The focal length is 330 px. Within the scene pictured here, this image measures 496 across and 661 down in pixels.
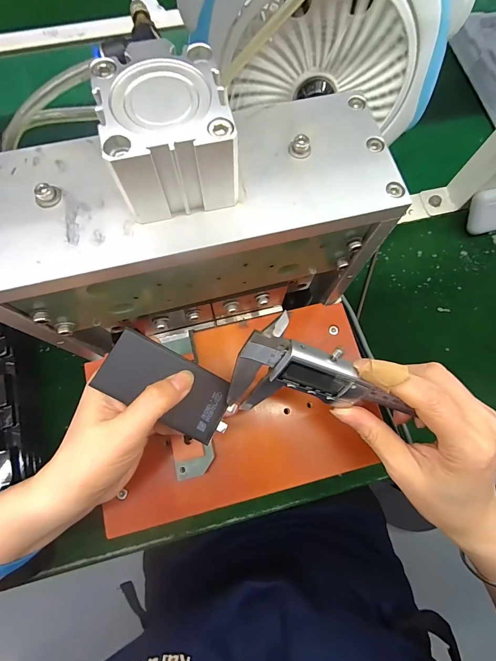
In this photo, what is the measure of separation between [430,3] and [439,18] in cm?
1.6

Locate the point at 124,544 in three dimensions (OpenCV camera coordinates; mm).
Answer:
(-129, 223, 339)

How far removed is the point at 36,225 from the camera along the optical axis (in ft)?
0.52

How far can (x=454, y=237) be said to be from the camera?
44.0 cm

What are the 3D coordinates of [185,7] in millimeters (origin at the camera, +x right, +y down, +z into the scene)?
(-55, -286, 288)

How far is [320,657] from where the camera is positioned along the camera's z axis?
0.20 m

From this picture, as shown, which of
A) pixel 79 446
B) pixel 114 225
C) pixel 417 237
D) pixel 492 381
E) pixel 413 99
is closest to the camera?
pixel 114 225

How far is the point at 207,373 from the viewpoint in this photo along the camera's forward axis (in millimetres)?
224

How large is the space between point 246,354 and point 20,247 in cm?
12.5

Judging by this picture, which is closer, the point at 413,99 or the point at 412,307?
the point at 413,99

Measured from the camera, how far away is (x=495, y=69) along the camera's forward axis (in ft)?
1.61

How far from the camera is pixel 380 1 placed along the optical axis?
26.2 cm

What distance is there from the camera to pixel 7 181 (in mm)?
164

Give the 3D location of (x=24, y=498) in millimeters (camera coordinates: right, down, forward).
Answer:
(-138, 103, 201)

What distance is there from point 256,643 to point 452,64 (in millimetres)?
764

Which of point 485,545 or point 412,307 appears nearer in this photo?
point 485,545

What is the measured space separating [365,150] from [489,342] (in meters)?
0.34

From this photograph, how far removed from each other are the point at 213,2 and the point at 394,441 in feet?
1.22

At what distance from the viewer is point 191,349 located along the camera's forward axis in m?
0.27

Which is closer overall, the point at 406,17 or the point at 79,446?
the point at 79,446

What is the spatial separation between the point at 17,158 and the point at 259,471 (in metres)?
0.26

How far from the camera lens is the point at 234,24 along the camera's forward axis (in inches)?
11.00

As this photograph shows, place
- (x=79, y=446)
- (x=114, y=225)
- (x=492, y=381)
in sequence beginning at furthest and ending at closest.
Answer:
(x=492, y=381)
(x=79, y=446)
(x=114, y=225)
